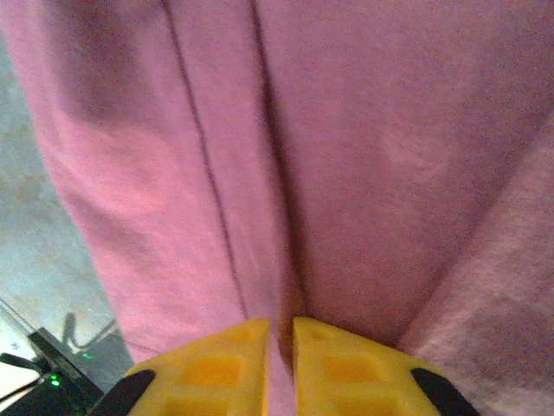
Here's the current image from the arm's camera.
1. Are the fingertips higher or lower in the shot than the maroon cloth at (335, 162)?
lower
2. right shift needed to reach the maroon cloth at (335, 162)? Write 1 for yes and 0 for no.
1
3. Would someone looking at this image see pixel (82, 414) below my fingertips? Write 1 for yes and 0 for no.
1
